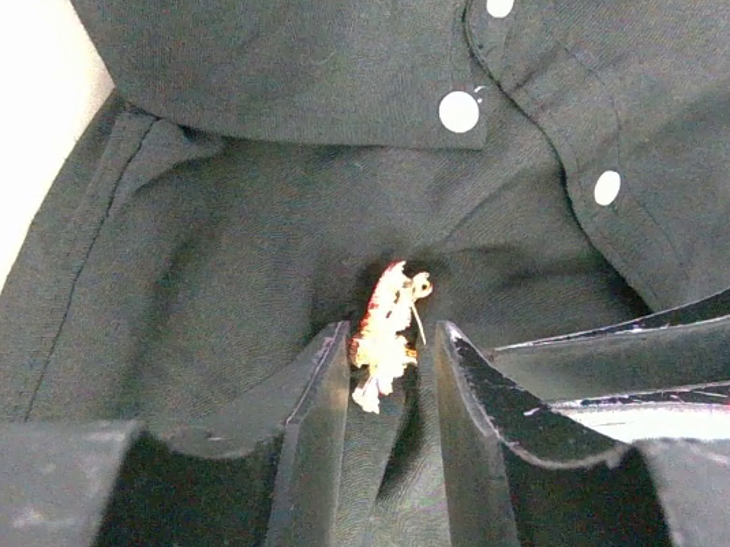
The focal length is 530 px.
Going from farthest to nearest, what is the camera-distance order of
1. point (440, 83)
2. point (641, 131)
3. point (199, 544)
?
point (641, 131) > point (440, 83) > point (199, 544)

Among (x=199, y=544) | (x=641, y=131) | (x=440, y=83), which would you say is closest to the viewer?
(x=199, y=544)

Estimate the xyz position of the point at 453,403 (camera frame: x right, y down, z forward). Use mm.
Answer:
(16, 23, 93)

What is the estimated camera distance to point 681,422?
116 mm

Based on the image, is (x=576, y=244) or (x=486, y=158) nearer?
(x=486, y=158)

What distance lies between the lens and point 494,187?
0.157 metres

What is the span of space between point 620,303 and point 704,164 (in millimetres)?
62

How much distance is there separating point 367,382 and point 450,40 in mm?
102

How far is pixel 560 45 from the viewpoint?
0.528 feet

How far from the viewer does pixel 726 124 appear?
0.624 feet

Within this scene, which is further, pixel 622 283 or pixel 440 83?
pixel 622 283

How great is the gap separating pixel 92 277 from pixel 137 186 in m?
0.024

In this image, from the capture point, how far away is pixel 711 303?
0.150m

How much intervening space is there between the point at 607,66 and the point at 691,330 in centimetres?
8.3

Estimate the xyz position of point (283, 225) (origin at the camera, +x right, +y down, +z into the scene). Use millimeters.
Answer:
(-22, -13, 145)

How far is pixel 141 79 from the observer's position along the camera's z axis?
12.3 cm

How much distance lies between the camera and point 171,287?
0.447 feet

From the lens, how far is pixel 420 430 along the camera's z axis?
0.594 ft

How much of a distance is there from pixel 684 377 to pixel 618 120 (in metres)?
0.081

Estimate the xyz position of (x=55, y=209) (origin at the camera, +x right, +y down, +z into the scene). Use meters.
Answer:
(-0.075, -0.016, 0.131)

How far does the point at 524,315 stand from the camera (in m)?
0.185

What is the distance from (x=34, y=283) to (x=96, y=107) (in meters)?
0.045

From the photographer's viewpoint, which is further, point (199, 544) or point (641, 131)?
point (641, 131)
